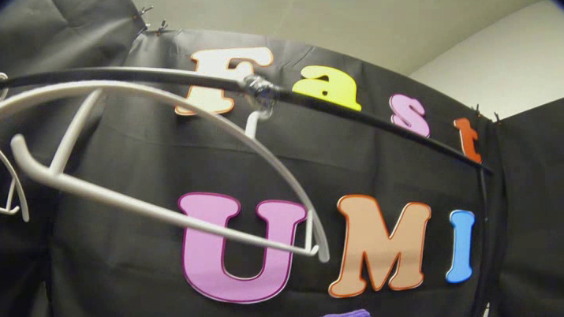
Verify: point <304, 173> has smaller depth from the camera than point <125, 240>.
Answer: No
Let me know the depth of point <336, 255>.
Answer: About 56.0 centimeters
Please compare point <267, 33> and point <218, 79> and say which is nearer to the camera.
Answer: Point <218, 79>
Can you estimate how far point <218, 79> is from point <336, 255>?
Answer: About 51.9 centimeters
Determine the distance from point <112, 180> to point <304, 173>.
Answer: About 48.2 centimeters
